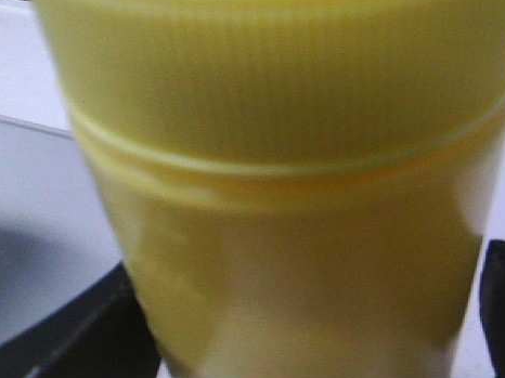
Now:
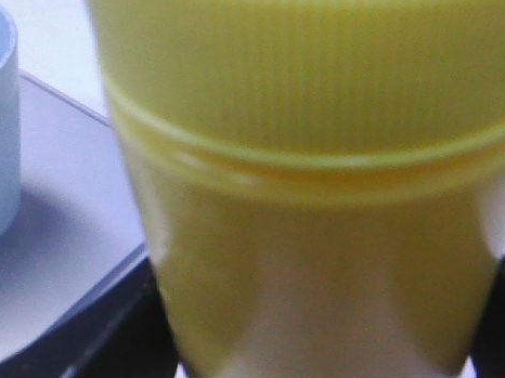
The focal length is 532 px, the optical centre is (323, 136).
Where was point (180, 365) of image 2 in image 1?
on the gripper
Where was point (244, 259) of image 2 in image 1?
moved
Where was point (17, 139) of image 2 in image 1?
out of view
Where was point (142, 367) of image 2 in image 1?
on the gripper
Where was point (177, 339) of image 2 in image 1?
on the gripper
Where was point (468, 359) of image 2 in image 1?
on the gripper
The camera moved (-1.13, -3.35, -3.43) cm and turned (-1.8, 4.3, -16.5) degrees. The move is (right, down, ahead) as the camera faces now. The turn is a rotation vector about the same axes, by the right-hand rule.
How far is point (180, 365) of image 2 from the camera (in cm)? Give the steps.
In image 1: it moves with the camera, so can't triangulate
Depth by eye ≈ 7.1 cm
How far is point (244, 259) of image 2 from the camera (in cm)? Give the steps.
In image 1: it moved, so can't triangulate
Depth by eye ≈ 6.0 cm
